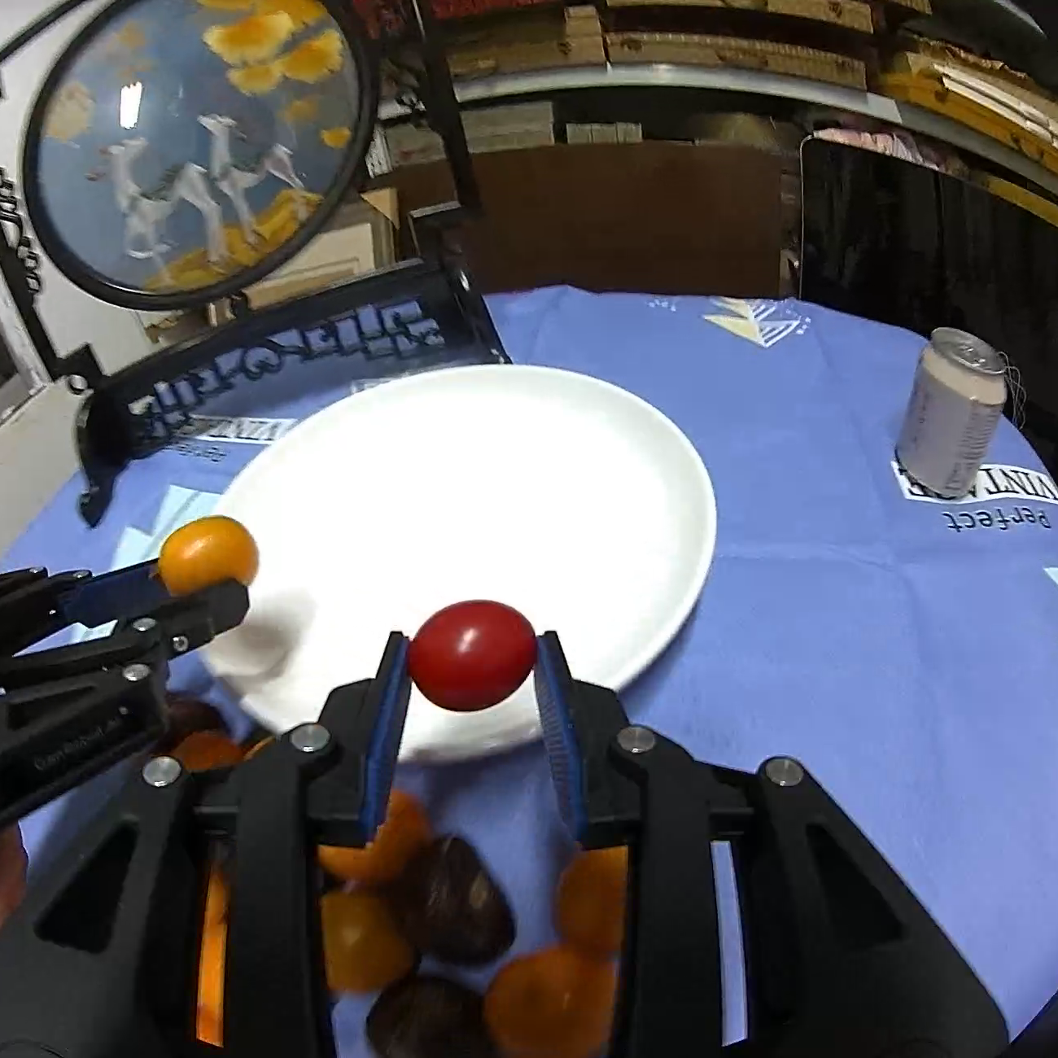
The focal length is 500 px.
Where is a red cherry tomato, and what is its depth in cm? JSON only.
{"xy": [472, 652], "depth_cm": 10.9}
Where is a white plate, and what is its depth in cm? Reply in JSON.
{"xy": [540, 490], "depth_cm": 26.5}
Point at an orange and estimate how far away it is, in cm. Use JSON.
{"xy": [206, 553], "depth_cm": 16.3}
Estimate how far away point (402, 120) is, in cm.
86.0
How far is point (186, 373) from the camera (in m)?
0.366
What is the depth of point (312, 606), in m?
0.234
